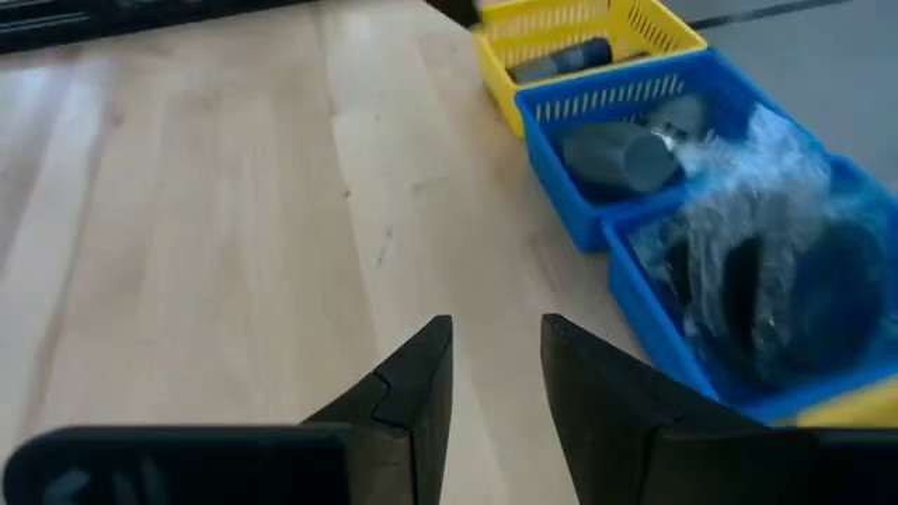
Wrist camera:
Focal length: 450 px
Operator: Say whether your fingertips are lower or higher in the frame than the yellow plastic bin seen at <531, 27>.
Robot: In the frame, the fingertips appear lower than the yellow plastic bin seen at <531, 27>.
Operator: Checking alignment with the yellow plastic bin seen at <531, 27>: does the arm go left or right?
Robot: Right, no doubt.
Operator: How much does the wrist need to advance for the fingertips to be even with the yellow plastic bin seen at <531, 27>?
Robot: 33.2 cm in the pointing direction.
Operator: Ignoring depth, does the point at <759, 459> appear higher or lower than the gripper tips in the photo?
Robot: The point at <759, 459> is lower in the photo.
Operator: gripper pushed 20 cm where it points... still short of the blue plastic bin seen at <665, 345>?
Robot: No
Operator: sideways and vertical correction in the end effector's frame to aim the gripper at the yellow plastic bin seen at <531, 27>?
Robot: Move 5.7 cm right and 10.3 cm up.
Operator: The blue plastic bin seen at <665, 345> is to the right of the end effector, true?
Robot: Yes
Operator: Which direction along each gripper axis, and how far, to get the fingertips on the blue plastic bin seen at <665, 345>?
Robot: You'd move 9.1 cm right, 5.9 cm down and 8.9 cm forward.
